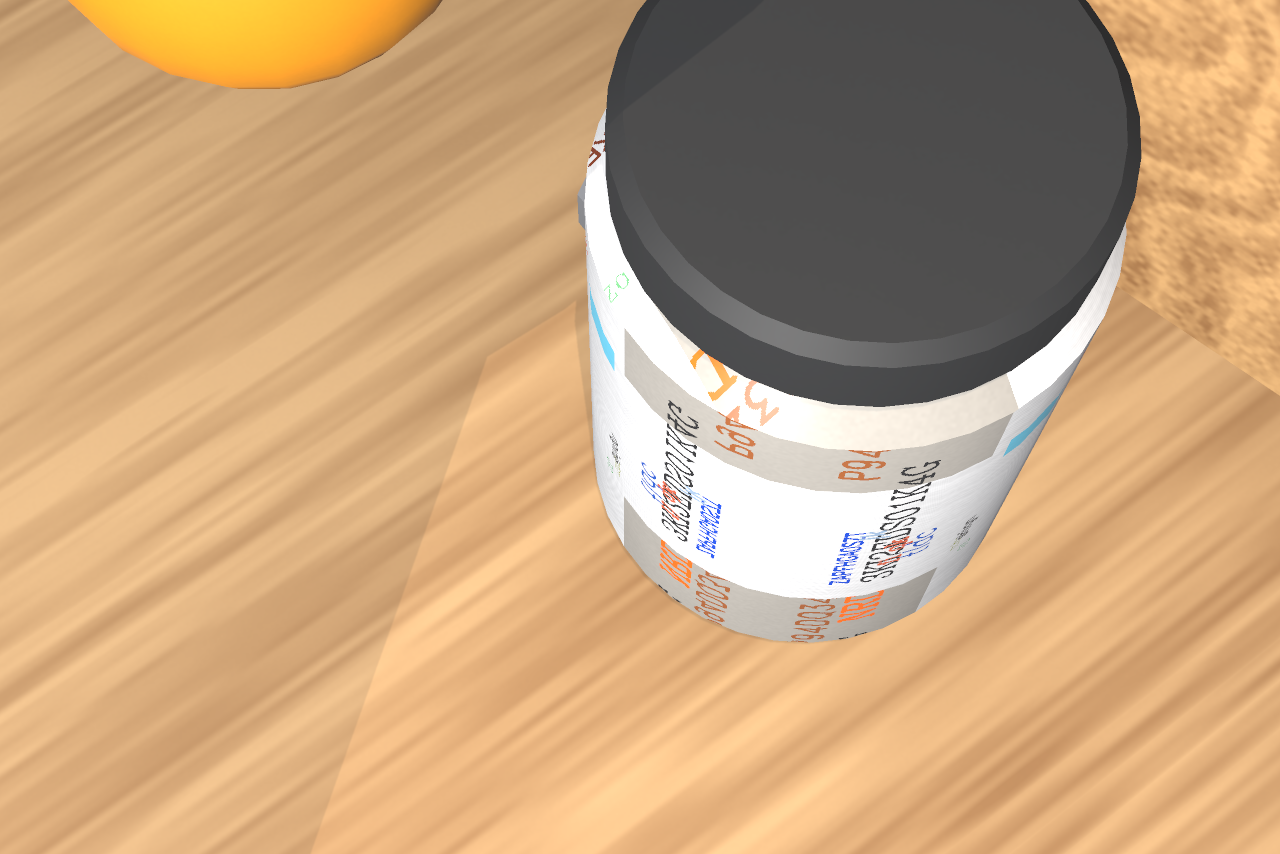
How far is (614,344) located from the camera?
0.790 ft

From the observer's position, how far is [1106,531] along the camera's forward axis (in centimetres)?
31.5

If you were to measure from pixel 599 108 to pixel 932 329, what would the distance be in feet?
0.480

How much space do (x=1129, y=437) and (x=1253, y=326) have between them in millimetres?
26

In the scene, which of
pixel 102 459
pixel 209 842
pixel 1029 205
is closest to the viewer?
pixel 1029 205

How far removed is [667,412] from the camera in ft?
0.782

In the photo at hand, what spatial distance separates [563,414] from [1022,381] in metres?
0.111

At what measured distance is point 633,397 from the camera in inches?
9.69

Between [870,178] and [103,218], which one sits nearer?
[870,178]

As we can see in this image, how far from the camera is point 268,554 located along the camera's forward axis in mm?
312

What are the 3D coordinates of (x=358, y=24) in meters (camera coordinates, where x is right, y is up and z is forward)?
(-0.044, 0.063, 0.307)

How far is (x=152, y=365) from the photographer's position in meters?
0.324

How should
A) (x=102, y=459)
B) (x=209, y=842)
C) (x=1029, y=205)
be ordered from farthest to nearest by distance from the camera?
1. (x=102, y=459)
2. (x=209, y=842)
3. (x=1029, y=205)

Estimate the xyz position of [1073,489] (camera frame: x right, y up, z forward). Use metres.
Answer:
(0.070, -0.010, 0.317)

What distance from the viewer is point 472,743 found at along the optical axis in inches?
11.85

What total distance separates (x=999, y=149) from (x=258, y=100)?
167 mm

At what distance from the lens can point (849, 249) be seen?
21.2cm

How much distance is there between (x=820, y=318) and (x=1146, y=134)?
0.346 ft

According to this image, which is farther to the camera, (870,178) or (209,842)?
(209,842)

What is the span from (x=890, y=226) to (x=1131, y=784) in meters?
0.125

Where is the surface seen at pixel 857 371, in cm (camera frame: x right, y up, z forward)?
(2.3, 0.6, 21.0)

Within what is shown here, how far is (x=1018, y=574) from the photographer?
31.2 centimetres
